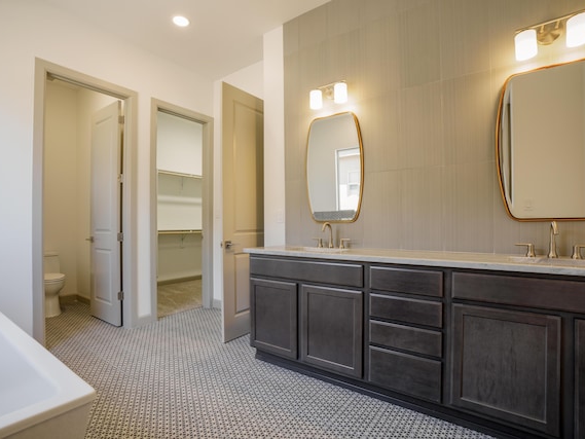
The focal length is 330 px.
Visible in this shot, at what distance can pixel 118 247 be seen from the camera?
342 cm

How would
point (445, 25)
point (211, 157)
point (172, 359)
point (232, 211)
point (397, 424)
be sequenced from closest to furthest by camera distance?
point (397, 424), point (445, 25), point (172, 359), point (232, 211), point (211, 157)

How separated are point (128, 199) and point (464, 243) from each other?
3076 mm

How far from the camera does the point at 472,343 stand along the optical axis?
1652 millimetres

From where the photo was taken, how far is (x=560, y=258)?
5.90 ft

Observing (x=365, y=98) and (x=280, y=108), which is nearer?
(x=365, y=98)

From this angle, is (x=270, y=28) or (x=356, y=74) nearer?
(x=356, y=74)

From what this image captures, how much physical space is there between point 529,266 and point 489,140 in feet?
3.04

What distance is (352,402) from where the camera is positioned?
1982 mm

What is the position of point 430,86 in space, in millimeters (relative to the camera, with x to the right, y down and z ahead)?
(958, -923, 2275)

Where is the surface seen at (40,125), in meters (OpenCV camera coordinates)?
(-2.06, -0.77, 2.73)

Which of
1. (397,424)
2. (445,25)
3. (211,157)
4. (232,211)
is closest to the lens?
(397,424)

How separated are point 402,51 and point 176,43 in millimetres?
2320

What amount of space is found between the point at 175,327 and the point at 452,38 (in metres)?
3.48

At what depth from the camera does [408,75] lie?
2.37m

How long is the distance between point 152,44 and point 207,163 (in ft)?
4.46

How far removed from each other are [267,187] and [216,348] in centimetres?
153

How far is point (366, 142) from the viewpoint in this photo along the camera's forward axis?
2.59m

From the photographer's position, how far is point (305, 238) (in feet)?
9.59

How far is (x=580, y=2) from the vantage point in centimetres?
181

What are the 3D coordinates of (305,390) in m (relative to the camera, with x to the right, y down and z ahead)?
(0.09, 1.10, 2.13)

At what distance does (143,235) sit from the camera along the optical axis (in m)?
3.49

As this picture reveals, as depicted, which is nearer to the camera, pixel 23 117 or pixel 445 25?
pixel 445 25
